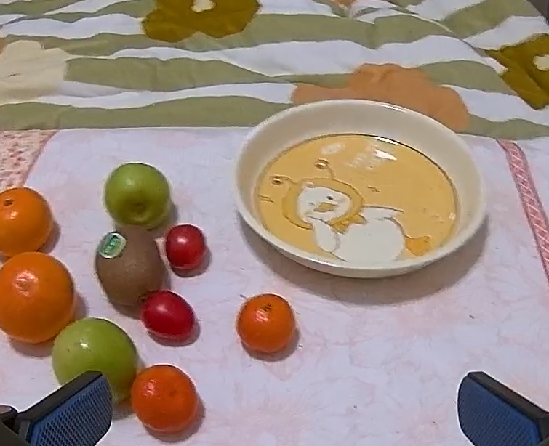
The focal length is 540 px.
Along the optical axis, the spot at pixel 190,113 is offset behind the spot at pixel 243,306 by 0.500m.
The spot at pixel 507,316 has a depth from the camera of 0.355m.
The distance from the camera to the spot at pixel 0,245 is 0.390m.
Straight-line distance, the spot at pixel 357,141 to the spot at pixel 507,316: 0.211m.
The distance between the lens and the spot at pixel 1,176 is 0.486m.
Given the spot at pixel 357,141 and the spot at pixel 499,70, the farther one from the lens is the spot at pixel 499,70.
